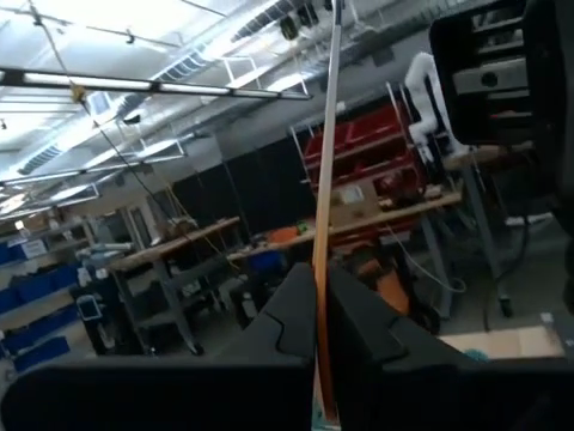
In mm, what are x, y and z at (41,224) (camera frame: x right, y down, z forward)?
(-3080, 113, 4840)

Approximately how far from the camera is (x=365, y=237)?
285.1 cm

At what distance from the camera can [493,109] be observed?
160 millimetres

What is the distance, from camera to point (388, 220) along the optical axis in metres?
2.64

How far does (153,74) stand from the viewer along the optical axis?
4.28m

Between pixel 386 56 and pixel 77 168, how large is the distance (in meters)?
4.15

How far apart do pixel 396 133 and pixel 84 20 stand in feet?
9.46

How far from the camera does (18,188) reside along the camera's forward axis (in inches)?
193.01

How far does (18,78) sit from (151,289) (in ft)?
6.67

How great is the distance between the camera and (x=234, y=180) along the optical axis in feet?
15.61

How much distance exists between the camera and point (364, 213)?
8.506 feet

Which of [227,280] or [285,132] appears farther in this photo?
[285,132]

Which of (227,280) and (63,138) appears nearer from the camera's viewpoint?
(227,280)

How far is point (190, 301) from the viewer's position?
12.033 feet

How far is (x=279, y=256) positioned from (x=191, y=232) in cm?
119.6

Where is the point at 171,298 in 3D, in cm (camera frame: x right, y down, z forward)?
(-101.4, 73.2, 340.3)

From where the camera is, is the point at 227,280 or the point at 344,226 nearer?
the point at 344,226

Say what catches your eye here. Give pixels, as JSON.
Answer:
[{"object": "thin orange utensil", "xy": [323, 228]}]
